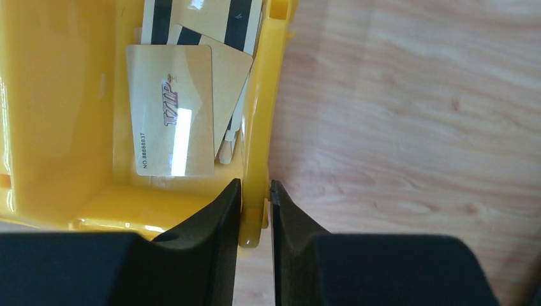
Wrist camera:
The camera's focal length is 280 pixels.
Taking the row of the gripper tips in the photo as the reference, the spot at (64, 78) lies above it.
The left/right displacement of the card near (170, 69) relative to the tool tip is 5.7 centimeters left.
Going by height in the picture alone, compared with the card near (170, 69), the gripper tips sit lower.
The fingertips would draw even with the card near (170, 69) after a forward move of 7.1 centimeters.
